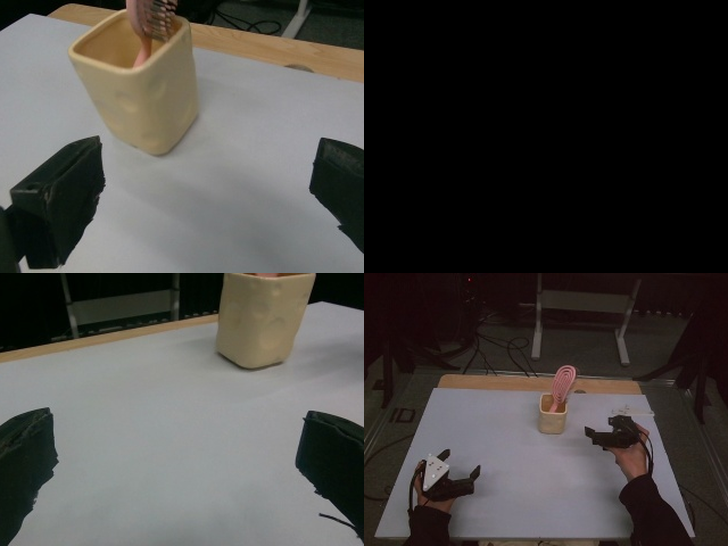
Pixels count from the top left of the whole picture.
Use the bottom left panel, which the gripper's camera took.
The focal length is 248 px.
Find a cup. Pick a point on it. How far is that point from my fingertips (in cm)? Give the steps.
Where the fingertips would meet: pixel (173, 426), depth ≈ 11.4 cm
Cup: pixel (263, 319), depth ≈ 28.1 cm
Ahead = object depth - fingertip depth = 28.1 - 11.4 = 16.7 cm
Right of the fingertips ≈ 11.7 cm
Down from the fingertips ≈ -11.1 cm
Total distance = sqrt(ahead^2 + right^2 + down^2) = sqrt(16.7^2 + 11.7^2 + (-11.1)^2) = 23.2 cm
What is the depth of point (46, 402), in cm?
28.0
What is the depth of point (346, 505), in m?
0.073
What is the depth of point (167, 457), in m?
0.209
